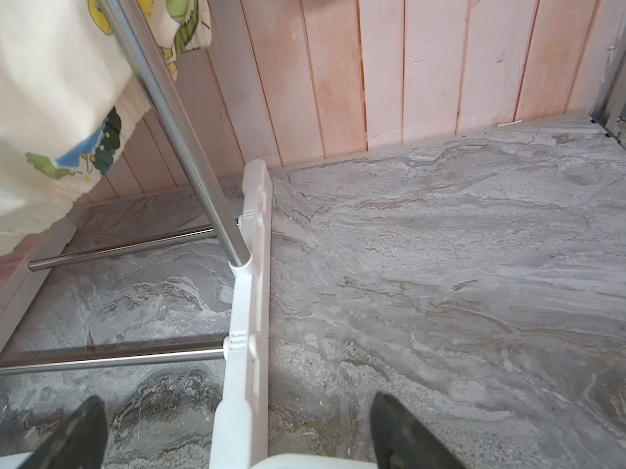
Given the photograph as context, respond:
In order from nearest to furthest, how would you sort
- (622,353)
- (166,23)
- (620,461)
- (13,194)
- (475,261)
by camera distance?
(13,194)
(166,23)
(620,461)
(622,353)
(475,261)

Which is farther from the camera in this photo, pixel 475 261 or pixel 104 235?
pixel 104 235

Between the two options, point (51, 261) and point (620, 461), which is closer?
point (620, 461)

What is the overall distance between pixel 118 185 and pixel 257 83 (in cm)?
34.4

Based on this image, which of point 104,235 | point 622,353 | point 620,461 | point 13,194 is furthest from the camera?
point 104,235

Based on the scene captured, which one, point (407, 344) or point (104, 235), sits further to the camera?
point (104, 235)

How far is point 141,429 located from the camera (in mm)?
283

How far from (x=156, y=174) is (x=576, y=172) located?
0.59m

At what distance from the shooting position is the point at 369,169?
1.554ft

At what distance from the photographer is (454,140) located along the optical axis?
0.48 metres

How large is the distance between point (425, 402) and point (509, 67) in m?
0.39

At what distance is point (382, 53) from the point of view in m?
0.44

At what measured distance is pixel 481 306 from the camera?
322mm

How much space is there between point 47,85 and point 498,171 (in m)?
0.45

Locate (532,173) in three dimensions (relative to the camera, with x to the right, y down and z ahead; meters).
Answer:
(0.237, -0.064, 0.425)

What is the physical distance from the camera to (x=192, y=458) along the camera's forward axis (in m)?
0.26

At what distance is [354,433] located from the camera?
0.27 meters

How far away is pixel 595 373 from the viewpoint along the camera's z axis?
0.934 ft

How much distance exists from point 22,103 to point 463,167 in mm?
449

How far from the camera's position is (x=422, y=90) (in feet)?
1.53

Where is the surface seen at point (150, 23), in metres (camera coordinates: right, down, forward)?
(-0.106, -0.129, 0.191)

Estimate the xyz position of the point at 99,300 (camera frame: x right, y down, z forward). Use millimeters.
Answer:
(-297, 86, 398)

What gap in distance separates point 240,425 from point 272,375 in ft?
0.22
